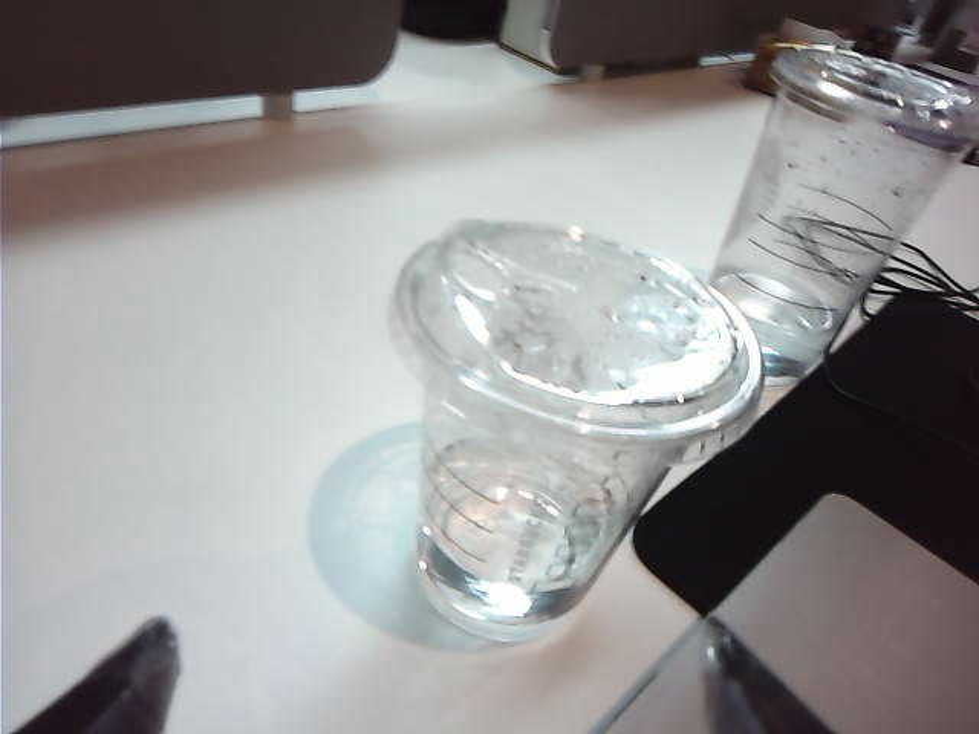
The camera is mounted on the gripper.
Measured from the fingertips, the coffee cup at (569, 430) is 6.6 cm away.
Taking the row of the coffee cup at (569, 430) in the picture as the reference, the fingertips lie below it.
